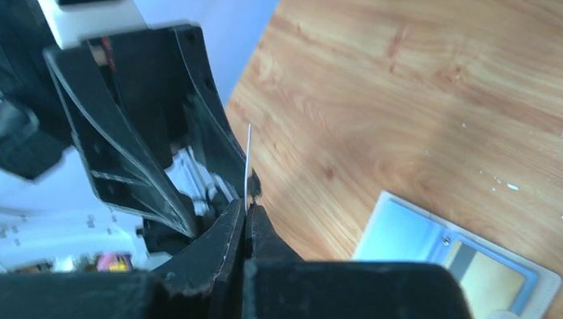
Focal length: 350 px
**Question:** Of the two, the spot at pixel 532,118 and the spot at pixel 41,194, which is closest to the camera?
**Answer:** spot at pixel 532,118

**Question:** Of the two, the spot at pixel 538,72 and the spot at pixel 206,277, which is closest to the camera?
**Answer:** spot at pixel 206,277

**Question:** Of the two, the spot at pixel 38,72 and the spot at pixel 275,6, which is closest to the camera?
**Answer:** spot at pixel 38,72

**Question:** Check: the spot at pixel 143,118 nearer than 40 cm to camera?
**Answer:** yes

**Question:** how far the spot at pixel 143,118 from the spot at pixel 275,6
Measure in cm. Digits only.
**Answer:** 55.0

